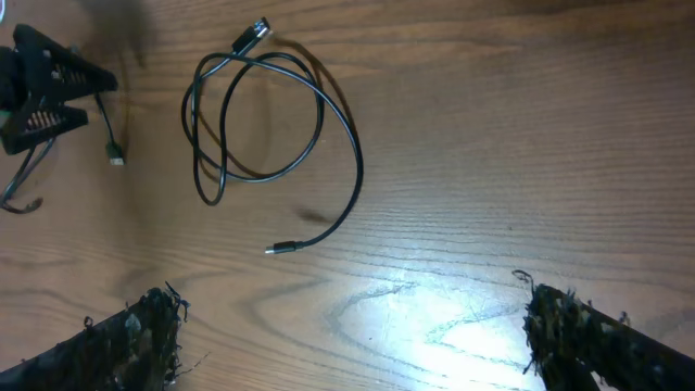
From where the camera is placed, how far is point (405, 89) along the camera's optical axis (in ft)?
0.929

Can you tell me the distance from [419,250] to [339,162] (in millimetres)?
102

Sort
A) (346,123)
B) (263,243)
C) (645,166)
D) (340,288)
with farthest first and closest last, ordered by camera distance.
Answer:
(263,243) > (340,288) > (346,123) > (645,166)

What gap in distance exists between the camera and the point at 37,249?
0.507 metres

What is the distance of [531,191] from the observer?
257mm

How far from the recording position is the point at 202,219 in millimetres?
380

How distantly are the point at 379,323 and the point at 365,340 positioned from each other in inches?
0.94

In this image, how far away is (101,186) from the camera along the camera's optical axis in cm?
43.8

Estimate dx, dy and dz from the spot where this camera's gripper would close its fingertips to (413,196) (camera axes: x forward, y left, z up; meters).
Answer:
(0.196, -0.057, 0.033)

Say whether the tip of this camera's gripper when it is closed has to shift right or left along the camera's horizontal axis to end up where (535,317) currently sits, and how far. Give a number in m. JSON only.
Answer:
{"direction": "right", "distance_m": 0.050}

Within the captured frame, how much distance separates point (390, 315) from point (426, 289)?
0.042 m

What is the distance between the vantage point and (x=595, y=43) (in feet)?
0.763

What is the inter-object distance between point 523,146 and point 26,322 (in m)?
0.725

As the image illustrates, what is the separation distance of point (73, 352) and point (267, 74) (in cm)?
30.2

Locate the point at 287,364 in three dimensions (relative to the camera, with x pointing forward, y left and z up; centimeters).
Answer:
(36.0, 5.8, -17.5)

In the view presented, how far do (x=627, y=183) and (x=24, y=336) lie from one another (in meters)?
0.793

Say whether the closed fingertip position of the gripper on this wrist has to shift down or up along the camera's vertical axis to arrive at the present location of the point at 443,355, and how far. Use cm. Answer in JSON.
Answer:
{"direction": "down", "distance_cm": 10.2}

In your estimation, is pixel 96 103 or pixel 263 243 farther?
pixel 96 103

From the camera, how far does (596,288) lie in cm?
24.8

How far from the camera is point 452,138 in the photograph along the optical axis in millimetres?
274

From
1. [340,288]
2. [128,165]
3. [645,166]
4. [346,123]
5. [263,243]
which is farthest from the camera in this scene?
[128,165]

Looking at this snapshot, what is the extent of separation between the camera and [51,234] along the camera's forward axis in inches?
19.29

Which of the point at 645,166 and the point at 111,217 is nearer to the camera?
the point at 645,166

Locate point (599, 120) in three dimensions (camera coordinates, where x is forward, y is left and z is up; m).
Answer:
(0.236, -0.173, 0.050)

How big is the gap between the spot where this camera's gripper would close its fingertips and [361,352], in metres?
0.257

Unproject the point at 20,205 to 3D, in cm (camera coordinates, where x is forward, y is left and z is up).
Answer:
(51.1, 47.5, -1.8)

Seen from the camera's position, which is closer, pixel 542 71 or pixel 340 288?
pixel 542 71
